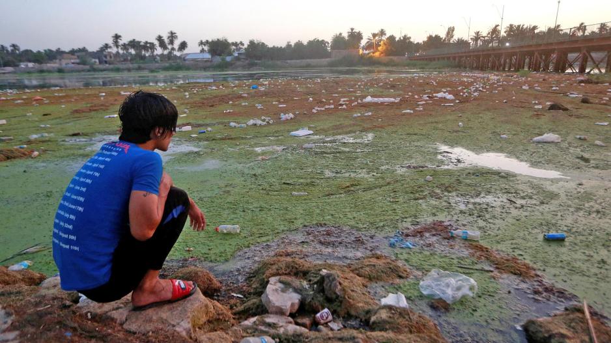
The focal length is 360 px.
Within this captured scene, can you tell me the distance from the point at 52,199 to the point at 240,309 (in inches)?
110

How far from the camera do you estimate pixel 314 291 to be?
5.95 ft

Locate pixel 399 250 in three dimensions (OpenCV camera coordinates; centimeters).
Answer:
(61, 52, 231)

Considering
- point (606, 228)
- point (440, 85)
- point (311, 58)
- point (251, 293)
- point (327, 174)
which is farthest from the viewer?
point (311, 58)

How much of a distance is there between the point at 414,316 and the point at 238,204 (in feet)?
6.42

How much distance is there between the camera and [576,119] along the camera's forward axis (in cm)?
612

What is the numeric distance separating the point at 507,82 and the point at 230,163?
13689 mm

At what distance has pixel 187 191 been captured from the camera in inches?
143

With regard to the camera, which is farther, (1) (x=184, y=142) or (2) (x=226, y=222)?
(1) (x=184, y=142)

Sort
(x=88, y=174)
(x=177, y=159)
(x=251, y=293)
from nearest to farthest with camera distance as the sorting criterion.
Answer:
(x=88, y=174)
(x=251, y=293)
(x=177, y=159)

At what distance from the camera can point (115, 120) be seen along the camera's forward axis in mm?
8211

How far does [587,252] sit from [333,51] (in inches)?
3161

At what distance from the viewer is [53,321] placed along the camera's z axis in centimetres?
152

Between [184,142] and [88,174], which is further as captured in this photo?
[184,142]

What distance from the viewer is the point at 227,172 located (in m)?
4.20

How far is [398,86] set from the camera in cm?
1391

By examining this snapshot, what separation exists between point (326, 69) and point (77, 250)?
47.1 metres

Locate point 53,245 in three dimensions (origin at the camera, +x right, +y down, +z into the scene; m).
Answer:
(-1.08, 0.32, 1.53)

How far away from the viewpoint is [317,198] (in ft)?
10.7

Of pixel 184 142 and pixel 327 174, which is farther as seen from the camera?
pixel 184 142

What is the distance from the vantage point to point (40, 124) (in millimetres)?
7762

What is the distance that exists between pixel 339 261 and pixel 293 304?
575mm

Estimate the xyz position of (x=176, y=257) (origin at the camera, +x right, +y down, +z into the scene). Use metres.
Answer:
(-0.85, 0.56, 2.34)
